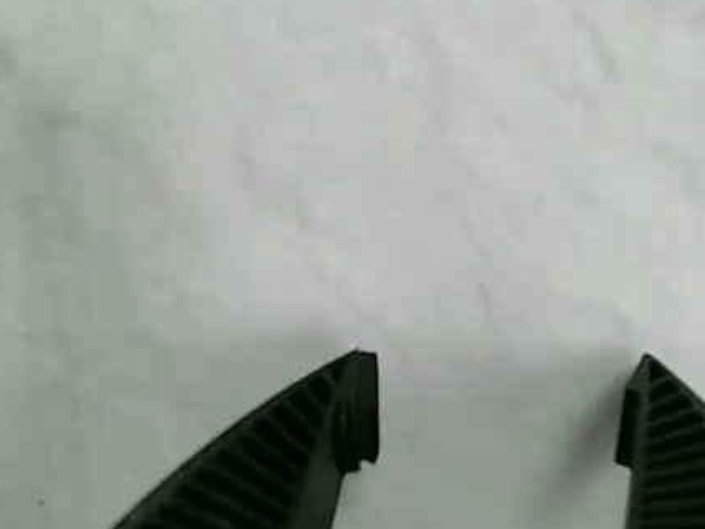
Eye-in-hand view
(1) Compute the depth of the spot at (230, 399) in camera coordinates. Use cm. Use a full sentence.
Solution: The depth of the spot at (230, 399) is 14.9 centimeters.
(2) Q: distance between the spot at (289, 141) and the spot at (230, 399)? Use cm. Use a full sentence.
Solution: From the spot at (289, 141) to the spot at (230, 399) it is 5.3 centimeters.
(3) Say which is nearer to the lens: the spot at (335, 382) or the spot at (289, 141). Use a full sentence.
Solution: Comparing the spot at (335, 382) with the spot at (289, 141), the nearer to the camera is the spot at (335, 382).
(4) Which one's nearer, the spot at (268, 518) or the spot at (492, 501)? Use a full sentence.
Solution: Between the spot at (268, 518) and the spot at (492, 501), the one more in the foreground is the spot at (268, 518).
